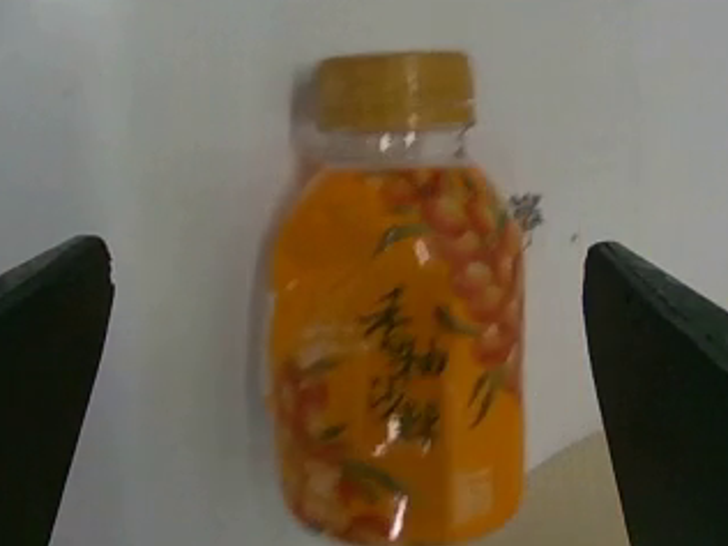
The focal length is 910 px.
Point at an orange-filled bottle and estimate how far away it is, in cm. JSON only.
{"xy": [397, 346], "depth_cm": 20.4}
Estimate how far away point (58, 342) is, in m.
0.126
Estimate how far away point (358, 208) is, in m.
0.211
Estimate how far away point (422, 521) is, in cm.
20.6
